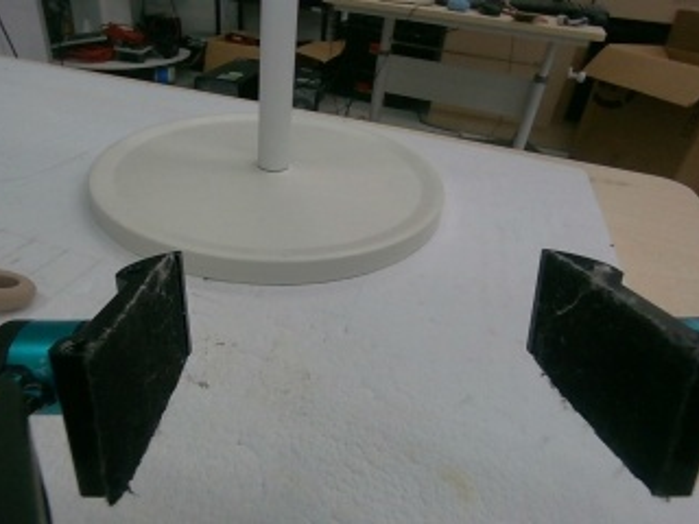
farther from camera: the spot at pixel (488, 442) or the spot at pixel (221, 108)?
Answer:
spot at pixel (221, 108)
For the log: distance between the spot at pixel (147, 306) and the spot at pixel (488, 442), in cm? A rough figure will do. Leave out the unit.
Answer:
12
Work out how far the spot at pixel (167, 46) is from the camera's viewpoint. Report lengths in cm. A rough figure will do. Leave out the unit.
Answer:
273
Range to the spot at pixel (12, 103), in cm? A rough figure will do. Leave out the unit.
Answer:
36
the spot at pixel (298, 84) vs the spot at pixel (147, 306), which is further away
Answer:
spot at pixel (298, 84)
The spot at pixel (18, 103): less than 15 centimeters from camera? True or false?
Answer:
false
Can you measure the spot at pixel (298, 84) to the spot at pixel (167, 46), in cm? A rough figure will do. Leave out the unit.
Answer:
150
